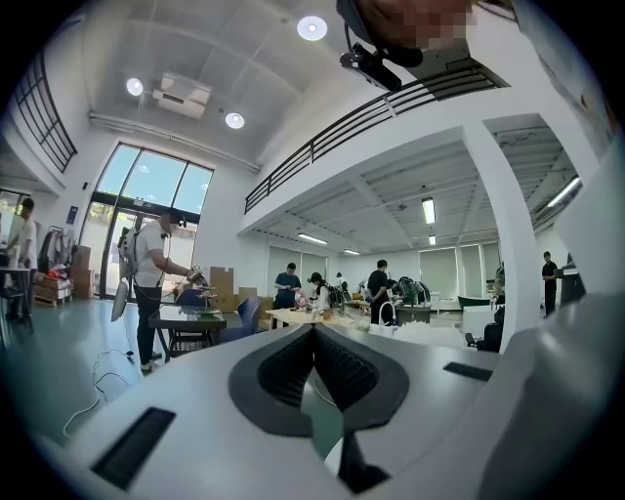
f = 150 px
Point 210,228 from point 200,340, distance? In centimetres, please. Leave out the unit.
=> 358.8
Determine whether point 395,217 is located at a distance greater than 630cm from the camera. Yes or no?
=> No
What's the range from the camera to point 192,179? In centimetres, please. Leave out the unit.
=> 353.4
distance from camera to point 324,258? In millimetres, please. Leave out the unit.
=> 6961
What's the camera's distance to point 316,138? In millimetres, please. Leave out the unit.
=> 2376
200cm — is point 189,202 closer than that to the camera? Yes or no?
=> No
